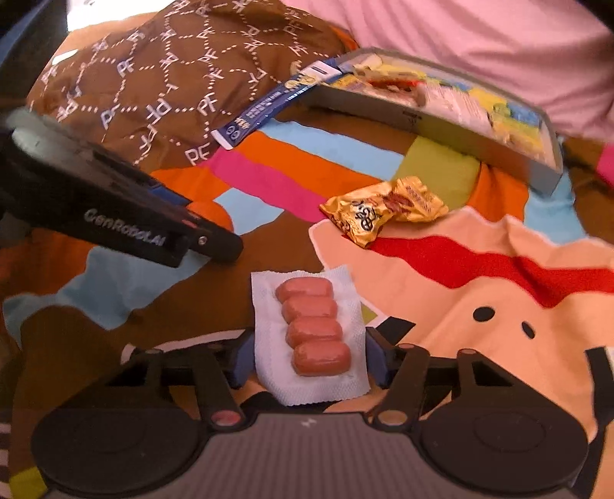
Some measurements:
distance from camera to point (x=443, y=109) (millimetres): 259
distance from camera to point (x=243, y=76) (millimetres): 319
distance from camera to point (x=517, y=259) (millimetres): 194
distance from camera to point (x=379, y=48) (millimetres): 412
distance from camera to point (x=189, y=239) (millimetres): 110
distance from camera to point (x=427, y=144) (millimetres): 274
